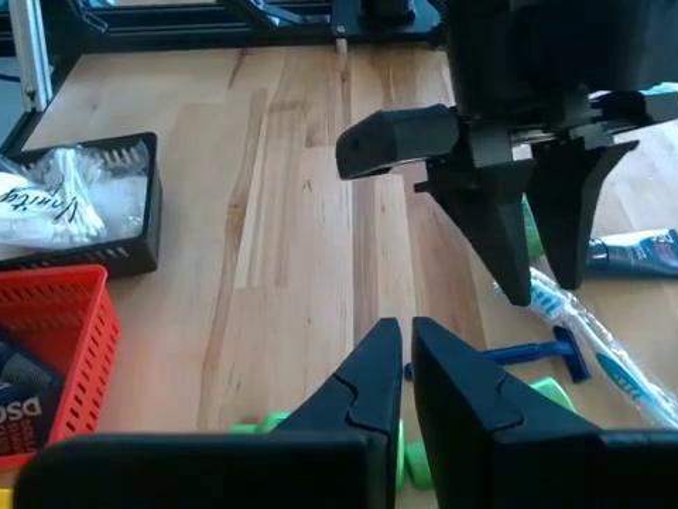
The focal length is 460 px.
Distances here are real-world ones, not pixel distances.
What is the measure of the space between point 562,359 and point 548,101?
0.552 feet

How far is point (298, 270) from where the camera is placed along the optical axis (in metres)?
0.340

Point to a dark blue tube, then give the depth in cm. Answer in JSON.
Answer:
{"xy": [641, 255], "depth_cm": 30.6}

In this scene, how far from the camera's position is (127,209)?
33.2 centimetres

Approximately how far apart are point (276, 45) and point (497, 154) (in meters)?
0.413

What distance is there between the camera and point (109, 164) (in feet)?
1.180

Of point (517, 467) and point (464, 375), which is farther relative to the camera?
point (464, 375)

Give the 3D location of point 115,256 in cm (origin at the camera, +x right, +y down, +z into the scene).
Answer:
(-14.8, 0.1, 31.2)

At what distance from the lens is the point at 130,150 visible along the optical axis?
0.360 m

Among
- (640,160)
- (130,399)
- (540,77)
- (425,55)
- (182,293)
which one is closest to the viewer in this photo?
(540,77)

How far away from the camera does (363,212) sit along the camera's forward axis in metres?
0.369

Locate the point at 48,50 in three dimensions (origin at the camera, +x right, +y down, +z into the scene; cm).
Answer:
(-30.9, -21.8, 50.2)

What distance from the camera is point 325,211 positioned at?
373 millimetres

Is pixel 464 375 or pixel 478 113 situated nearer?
pixel 464 375

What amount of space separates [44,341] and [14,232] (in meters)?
0.071

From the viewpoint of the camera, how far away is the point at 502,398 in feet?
0.212

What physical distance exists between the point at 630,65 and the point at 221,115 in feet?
1.255

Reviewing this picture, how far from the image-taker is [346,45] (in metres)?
0.510
